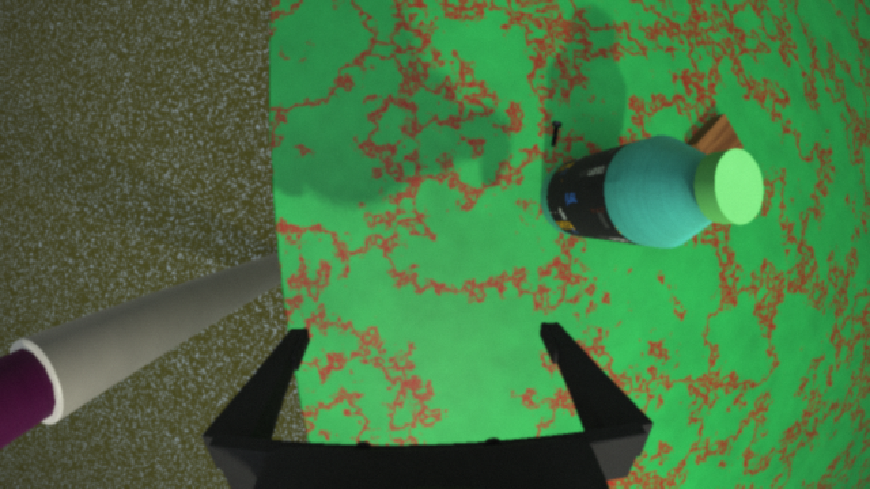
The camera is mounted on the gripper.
Which way and how far, on each of its three axes, should the hand travel to reach the bolt? Shift 9.9 cm right, 7.3 cm up and 14.8 cm forward.
Robot self-check: advance 30 cm in gripper direction; still short of the block? Answer yes or no. No.
You're trying to reach the spot at pixel column 809, row 246. Move left or right? Right, that's it.
Please estimate the fingertips' distance from the bottle. About 11.9 cm straight-line.
Compute the up-down displacement of the block from the gripper's pointing axis in the gripper frame. Offset is 8.2 cm up.
What's the lateral misalignment of the block relative to the jaws? Roughly 24.7 cm right for the block.
The distance from the gripper fingertips to the spot at pixel column 548, row 386 is what? Looks like 18.1 cm.
